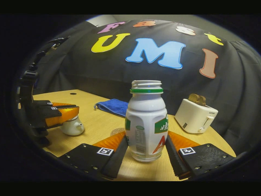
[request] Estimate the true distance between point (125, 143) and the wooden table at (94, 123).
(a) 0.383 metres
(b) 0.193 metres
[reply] b
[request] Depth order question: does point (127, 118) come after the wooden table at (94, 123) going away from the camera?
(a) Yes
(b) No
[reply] b
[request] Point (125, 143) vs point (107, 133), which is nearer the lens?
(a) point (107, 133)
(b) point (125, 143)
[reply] b
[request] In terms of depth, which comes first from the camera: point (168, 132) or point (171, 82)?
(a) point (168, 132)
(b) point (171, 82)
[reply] a
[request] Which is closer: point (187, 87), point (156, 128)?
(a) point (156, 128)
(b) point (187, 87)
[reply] a
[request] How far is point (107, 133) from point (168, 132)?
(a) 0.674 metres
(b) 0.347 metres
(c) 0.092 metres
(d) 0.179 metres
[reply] d
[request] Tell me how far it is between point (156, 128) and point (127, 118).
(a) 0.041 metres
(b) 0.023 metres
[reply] a
